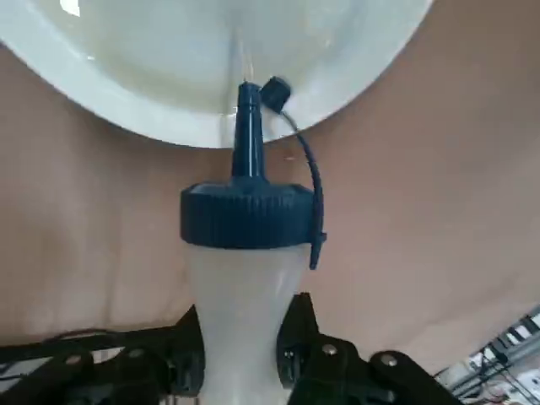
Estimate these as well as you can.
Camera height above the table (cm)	16.4
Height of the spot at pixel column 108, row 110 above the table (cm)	2.2
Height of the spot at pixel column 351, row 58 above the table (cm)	2.0
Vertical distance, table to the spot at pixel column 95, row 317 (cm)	0.0
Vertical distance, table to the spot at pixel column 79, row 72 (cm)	1.7
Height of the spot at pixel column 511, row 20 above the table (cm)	0.0
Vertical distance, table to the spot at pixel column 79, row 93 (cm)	2.2
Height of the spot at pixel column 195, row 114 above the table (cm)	1.6
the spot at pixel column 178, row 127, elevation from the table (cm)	2.0
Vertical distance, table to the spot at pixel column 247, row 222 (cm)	9.5
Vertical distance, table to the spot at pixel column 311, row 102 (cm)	2.1
